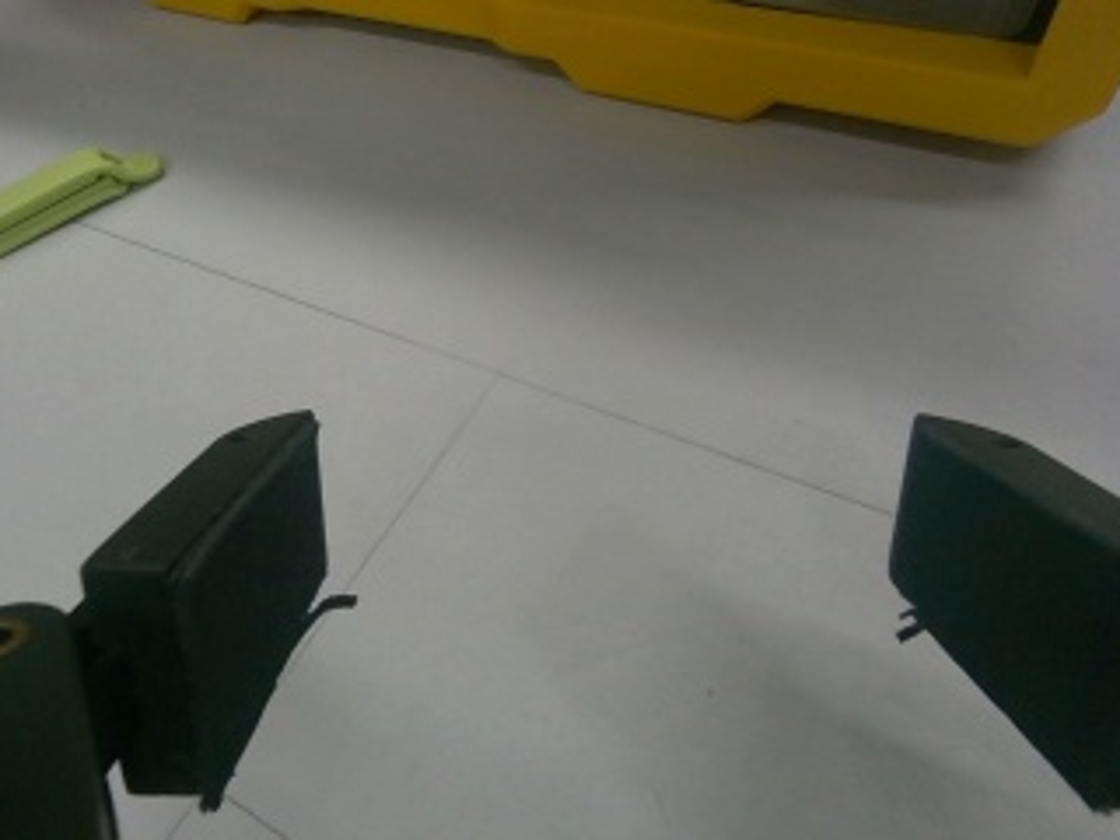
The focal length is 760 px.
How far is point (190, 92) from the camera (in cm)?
25.2
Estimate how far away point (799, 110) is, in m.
0.205
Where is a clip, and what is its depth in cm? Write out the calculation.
Position in the image: (33, 211)
Opposite edges: (24, 175), (51, 228)
Span in pixels = sqrt((51 - 24)^2 + (228 - 175)^2) = 59 px
Real span: about 1.6 cm
Distance = focal length * real span / span in pixels = 760 * 1.6 / 59 = 20.6 cm
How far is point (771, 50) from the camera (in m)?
0.183
